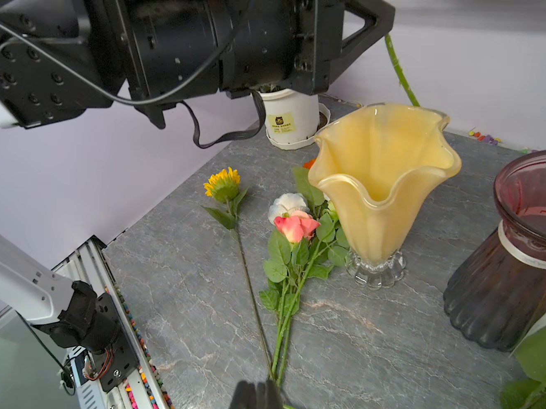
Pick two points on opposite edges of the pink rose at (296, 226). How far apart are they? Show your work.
True span ≈ 6.2 cm
Edges: (280, 232), (315, 220)
Apparent span = √((315 − 280)² + (232 − 220)²) = 37 px
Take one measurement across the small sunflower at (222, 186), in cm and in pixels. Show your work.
True span ≈ 8.5 cm
Edges: (207, 195), (240, 177)
Apparent span = √((240 − 207)² + (195 − 177)²) = 38 px
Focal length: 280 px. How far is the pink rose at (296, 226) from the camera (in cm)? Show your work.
Depth = focal length × true span / apparent span = 280 × 6.2 / 37 = 46.9 cm
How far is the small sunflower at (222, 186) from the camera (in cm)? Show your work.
Depth = focal length × true span / apparent span = 280 × 8.5 / 38 = 62.6 cm
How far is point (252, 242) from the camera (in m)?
0.57
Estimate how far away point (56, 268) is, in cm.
72.2
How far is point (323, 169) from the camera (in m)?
0.30
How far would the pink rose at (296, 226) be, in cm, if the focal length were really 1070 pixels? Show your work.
Depth = focal length × true span / apparent span = 1070 × 6.2 / 37 = 179.3 cm
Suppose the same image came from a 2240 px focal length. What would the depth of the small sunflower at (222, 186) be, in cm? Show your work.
Depth = focal length × true span / apparent span = 2240 × 8.5 / 38 = 501.1 cm
